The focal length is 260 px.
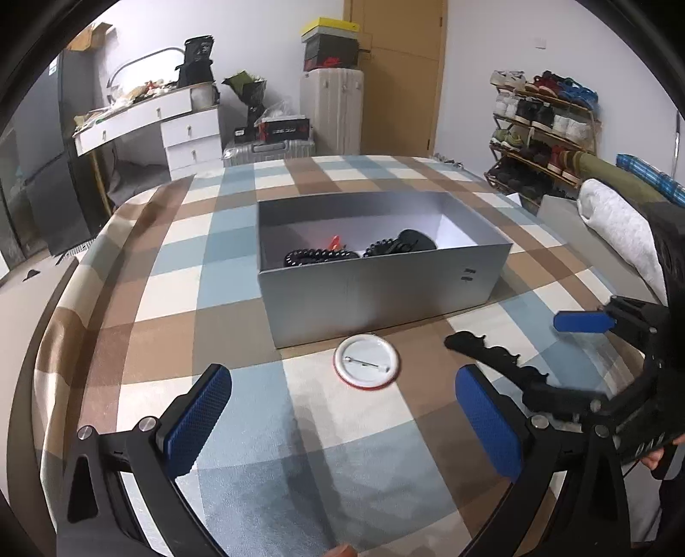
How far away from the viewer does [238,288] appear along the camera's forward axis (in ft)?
0.703

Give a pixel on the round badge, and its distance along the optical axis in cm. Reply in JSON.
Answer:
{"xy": [367, 363], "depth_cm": 16.5}

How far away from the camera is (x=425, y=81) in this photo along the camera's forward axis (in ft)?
5.306

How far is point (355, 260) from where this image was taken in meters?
0.140

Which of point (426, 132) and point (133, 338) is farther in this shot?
point (426, 132)

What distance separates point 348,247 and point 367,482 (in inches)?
7.81

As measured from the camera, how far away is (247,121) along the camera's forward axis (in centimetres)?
140.1

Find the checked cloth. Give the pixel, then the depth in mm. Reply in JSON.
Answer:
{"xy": [239, 240], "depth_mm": 271}

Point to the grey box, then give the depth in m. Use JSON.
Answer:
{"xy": [385, 291], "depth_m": 0.163}

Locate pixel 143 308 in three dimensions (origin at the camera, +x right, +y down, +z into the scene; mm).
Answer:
(-181, 14, 189)

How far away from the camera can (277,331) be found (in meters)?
0.160

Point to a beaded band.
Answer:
[319, 256]

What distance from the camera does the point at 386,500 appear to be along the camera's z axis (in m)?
0.103

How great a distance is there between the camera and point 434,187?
435 millimetres

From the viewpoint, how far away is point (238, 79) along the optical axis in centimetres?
110.4

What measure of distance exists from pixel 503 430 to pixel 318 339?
0.434 feet

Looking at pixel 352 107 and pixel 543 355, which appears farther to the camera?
pixel 352 107

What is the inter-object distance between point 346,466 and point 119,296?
0.841 ft

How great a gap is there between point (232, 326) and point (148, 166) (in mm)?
1979

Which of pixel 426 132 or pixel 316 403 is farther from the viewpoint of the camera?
pixel 426 132

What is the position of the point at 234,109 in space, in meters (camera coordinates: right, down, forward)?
(-0.744, -1.261, 1.376)
